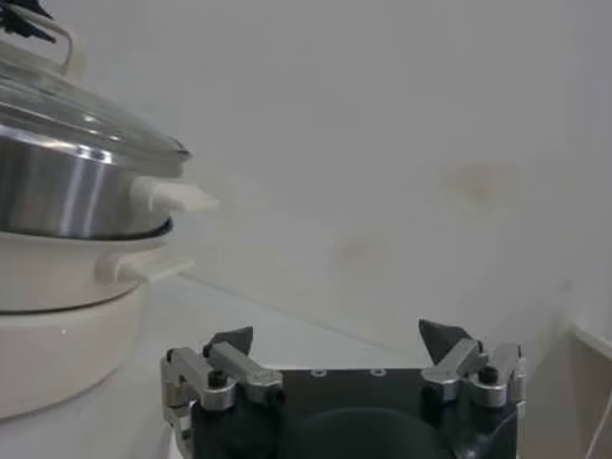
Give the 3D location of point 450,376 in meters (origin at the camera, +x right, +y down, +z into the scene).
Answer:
(0.054, 0.055, 0.150)

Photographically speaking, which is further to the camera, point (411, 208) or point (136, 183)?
point (411, 208)

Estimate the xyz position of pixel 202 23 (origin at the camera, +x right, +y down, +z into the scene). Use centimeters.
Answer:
(-17.0, -33.9, 68.3)

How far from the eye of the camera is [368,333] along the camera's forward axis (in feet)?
2.361

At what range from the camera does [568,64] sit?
0.664 m

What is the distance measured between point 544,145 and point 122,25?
728 mm

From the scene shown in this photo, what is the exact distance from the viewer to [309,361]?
1.825ft

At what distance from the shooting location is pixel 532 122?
676 millimetres

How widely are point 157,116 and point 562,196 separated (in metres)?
0.700

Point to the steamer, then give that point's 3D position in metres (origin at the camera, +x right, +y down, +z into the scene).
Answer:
(19, 176), at (-0.173, -0.032, 0.253)

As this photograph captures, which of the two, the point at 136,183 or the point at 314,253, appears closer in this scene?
the point at 136,183

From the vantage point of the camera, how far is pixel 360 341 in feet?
2.296

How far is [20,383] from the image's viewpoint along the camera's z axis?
0.950ft

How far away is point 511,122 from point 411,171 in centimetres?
18.4

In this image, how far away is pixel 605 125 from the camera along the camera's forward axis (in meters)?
0.669

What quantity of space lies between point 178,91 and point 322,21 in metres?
0.264

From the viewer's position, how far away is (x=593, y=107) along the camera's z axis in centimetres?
66.8
